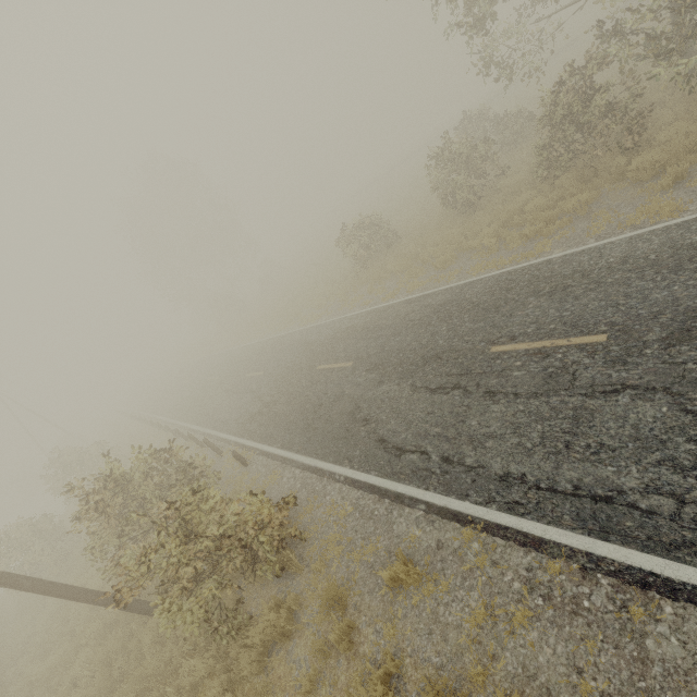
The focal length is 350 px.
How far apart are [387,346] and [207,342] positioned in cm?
3483

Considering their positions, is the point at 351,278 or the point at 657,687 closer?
the point at 657,687

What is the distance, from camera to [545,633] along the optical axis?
13.5 ft

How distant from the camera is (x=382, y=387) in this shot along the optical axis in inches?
384

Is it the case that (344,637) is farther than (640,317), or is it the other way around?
(640,317)

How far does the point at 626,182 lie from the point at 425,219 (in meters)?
11.5

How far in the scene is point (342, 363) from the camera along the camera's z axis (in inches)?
496

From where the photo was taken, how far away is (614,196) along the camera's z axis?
998cm

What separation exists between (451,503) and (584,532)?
197 cm

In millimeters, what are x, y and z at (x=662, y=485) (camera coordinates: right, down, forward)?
(3842, 1671, 4262)

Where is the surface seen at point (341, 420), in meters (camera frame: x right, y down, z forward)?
(-0.20, 2.06, 9.91)

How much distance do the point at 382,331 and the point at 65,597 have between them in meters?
10.9

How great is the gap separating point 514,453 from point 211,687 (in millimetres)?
6805

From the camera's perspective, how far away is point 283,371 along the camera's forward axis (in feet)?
52.4

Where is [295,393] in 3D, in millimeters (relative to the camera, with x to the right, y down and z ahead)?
(-2018, 1726, 13312)

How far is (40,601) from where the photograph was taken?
46.7 ft

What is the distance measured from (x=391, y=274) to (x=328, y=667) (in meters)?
15.0

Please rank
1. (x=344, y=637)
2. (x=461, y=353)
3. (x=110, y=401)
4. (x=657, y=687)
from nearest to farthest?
(x=657, y=687)
(x=344, y=637)
(x=461, y=353)
(x=110, y=401)

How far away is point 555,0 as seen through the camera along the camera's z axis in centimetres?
1120

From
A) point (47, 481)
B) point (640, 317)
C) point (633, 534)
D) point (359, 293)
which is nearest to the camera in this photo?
point (633, 534)

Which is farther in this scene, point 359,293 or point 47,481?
point 47,481

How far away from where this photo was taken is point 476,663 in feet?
14.1
